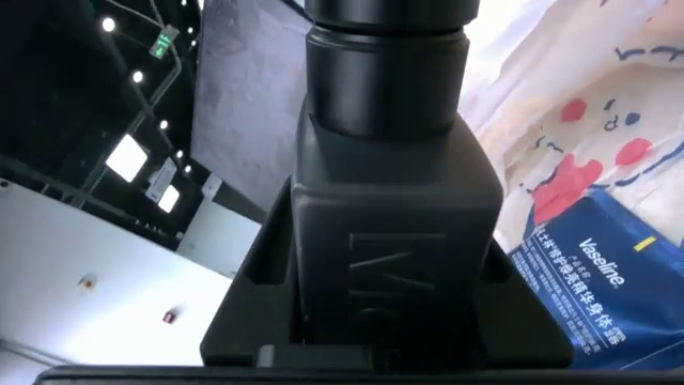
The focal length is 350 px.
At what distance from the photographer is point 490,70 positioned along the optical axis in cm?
22.6

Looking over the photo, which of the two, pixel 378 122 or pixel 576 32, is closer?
pixel 378 122

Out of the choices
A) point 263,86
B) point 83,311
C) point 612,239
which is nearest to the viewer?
point 612,239

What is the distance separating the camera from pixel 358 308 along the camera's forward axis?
7.2 cm

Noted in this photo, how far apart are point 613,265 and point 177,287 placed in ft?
12.226

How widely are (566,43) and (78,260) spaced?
3940 millimetres

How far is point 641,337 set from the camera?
0.406ft

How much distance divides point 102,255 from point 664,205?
3929mm

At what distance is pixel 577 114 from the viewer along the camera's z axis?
225mm

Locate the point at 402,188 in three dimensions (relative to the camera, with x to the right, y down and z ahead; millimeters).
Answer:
(10, -1, 59)

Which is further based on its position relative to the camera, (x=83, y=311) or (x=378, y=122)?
(x=83, y=311)

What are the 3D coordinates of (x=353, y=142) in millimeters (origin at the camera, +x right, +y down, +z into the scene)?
(2, -11, 68)

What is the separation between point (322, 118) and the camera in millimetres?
72

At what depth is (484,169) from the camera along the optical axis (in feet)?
0.210

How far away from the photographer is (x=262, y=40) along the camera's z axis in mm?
507

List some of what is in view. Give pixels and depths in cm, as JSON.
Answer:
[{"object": "bottle", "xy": [395, 246], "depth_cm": 6.3}]

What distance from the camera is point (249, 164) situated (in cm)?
72.4

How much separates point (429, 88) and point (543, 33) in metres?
0.193
